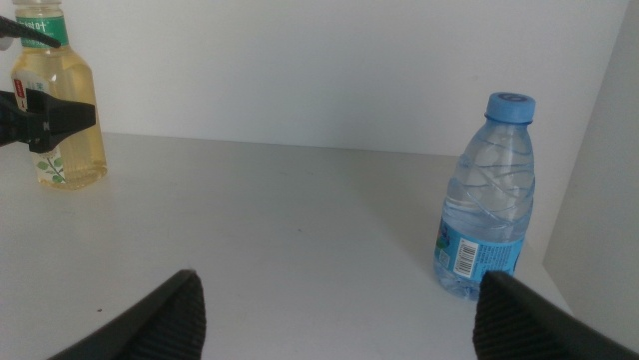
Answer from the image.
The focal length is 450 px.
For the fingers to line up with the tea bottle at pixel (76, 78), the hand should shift 25.3 cm left.
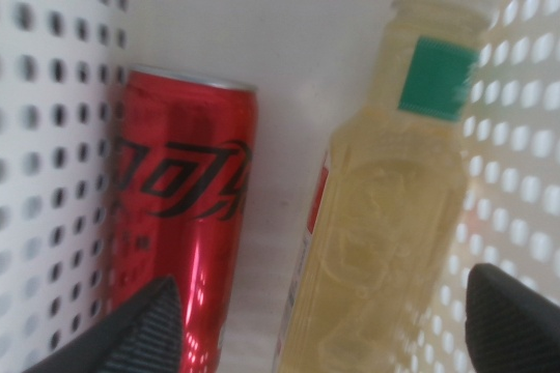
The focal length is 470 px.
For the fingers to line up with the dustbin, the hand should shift 10.3 cm left.
